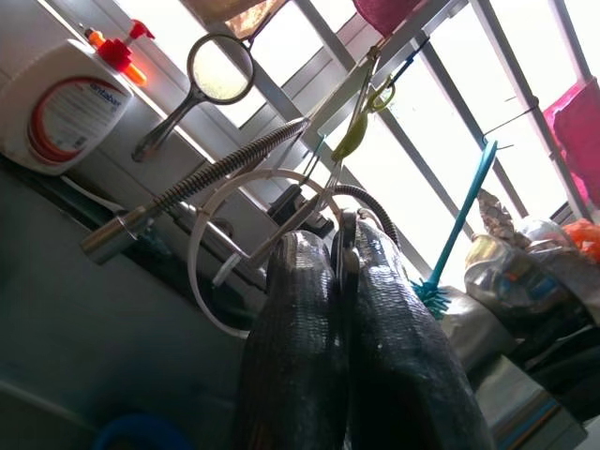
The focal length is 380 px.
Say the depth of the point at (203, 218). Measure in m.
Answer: 0.424m
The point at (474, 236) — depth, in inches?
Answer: 23.0in
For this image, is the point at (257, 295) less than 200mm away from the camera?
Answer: No
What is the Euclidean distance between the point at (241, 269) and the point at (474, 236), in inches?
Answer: 14.5in
